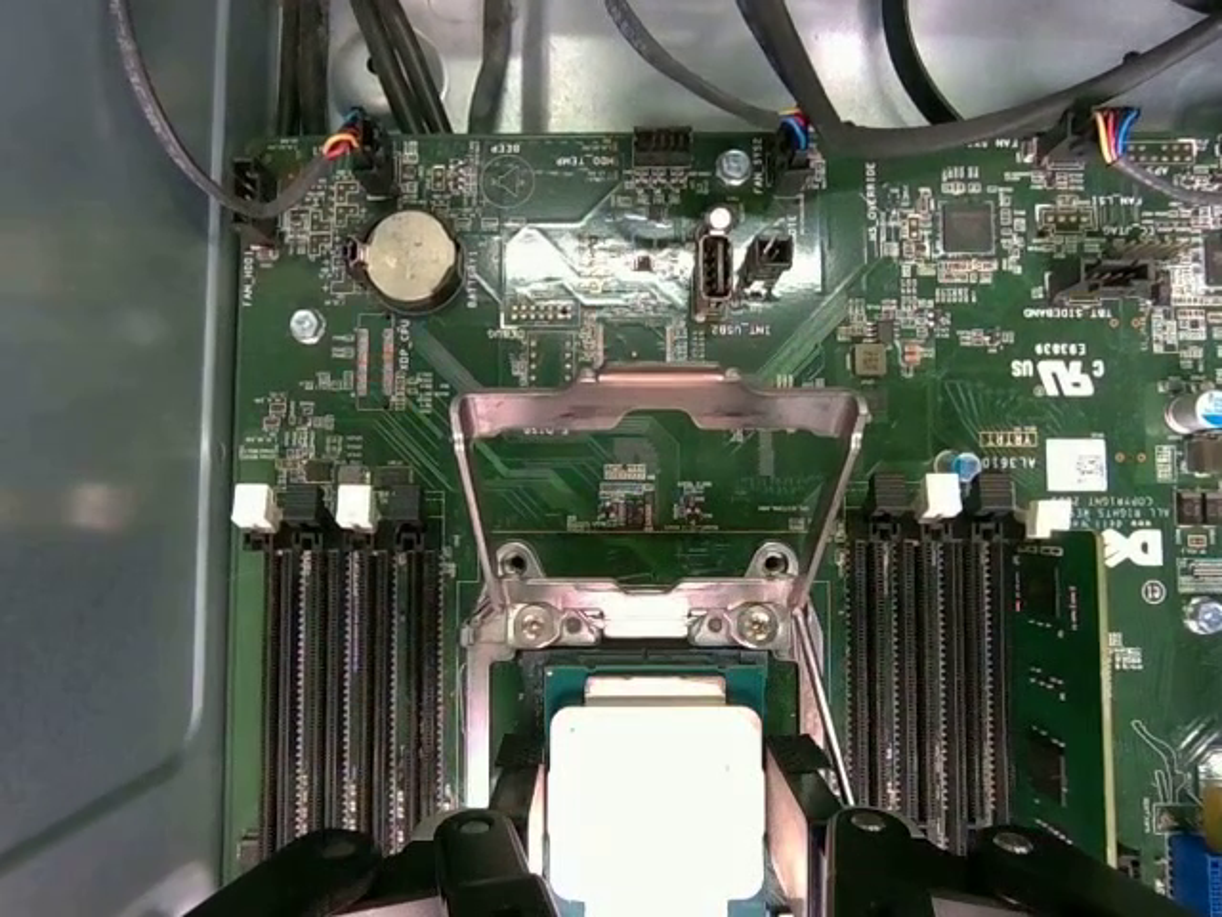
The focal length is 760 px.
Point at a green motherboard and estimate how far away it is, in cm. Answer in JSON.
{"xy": [1016, 306], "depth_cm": 16.6}
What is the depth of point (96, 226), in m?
0.126
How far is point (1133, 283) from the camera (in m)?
0.155
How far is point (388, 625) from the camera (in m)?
0.161
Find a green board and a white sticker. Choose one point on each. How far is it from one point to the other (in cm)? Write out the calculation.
Green board: pixel (930, 258), depth: about 16.7 cm
White sticker: pixel (1075, 463), depth: about 16.3 cm
Gap across the image: about 5.5 cm
Depth gap = 16.7 - 16.3 = 0.4 cm
Distance = sqrt(gap across the image^2 + depth gap^2) = sqrt(5.5^2 + 0.4^2) = 5.5 cm
